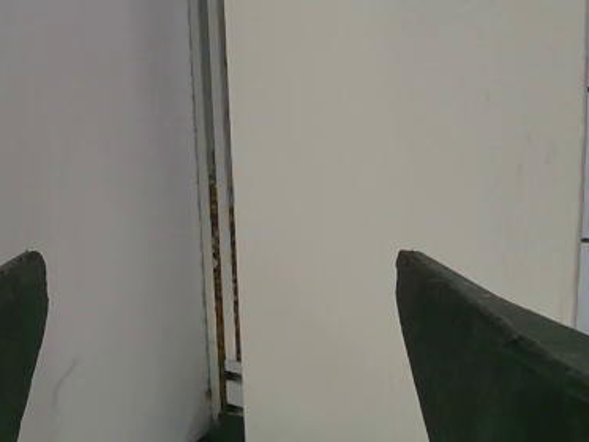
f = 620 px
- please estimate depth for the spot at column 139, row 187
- The estimated depth of the spot at column 139, row 187 from the camera is 46.8 centimetres.
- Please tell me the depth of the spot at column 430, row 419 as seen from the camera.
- The spot at column 430, row 419 is at a depth of 13.1 centimetres.
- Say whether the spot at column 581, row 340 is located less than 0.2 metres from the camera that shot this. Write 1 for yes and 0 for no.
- 1
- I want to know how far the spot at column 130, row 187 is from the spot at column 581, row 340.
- Between the spot at column 130, row 187 and the spot at column 581, row 340, the distance is 40.2 centimetres.
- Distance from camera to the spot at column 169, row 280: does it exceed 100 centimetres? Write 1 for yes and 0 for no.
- 0
